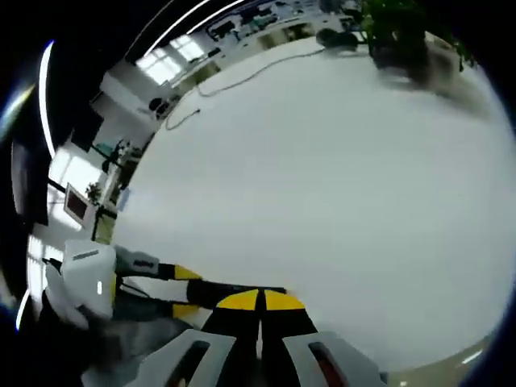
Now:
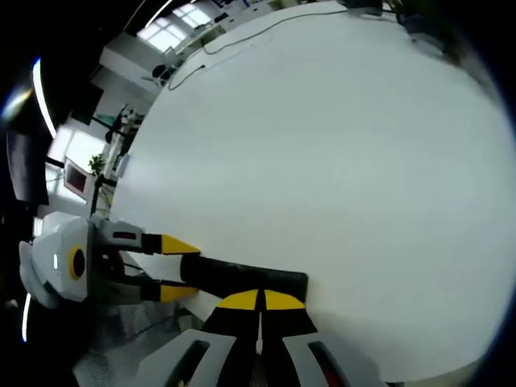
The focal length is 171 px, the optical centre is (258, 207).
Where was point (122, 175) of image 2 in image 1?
[123, 208]
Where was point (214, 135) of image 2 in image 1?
[210, 179]
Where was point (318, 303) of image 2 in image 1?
hidden
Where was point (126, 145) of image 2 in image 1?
[126, 178]
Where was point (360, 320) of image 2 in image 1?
[331, 320]
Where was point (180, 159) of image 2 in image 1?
[181, 199]
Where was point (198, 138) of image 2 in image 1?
[197, 181]
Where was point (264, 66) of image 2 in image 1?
[251, 116]
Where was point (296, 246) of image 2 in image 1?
[276, 266]
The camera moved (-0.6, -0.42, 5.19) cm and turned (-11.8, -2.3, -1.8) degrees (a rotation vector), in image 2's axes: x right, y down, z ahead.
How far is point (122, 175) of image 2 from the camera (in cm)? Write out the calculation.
Same point in image 1: (123, 208)
Lens distortion: too large to triangulate
Depth by eye: about 55.1 cm
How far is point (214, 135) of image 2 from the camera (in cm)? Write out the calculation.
Same point in image 1: (210, 179)
Lens distortion: too large to triangulate
Depth by eye: about 23.7 cm
